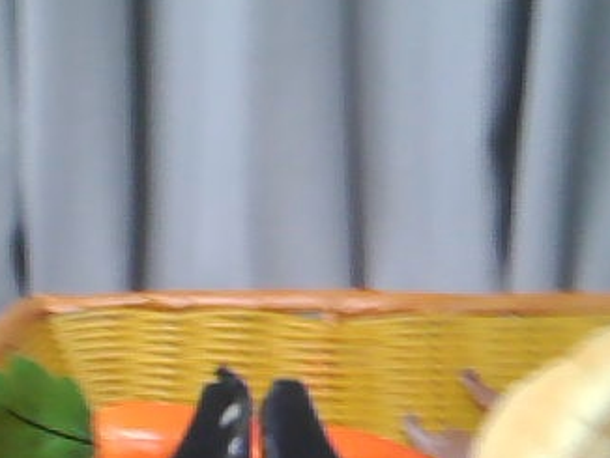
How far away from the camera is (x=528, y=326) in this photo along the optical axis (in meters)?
0.446

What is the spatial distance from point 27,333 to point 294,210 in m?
0.261

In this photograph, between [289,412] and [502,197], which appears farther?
[502,197]

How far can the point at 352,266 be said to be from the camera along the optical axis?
66.4cm

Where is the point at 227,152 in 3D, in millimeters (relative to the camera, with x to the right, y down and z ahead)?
(-54, -54, 637)

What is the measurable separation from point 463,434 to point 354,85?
0.314m

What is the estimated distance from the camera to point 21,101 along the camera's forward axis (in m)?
0.630

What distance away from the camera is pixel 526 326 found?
0.446 m

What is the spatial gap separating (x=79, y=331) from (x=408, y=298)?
0.163 m

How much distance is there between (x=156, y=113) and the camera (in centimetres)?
64.9

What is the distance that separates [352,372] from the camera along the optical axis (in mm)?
444

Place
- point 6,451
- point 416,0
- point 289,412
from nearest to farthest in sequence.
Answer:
point 289,412 → point 6,451 → point 416,0

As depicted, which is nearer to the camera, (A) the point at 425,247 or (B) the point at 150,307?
(B) the point at 150,307

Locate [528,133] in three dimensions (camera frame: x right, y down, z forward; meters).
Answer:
(0.150, -0.065, 0.627)

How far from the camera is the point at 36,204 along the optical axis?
2.098ft

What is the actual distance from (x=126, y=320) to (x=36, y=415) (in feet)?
0.312

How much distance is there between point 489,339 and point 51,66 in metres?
0.353

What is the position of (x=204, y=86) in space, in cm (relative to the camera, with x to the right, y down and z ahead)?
(-7.0, -10.0, 63.8)

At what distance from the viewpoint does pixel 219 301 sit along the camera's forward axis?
1.489 ft

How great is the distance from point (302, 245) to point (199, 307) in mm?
207

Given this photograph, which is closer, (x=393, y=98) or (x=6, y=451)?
(x=6, y=451)

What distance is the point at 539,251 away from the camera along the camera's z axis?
64.3 cm

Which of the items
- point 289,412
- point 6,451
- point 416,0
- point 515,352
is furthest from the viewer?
point 416,0
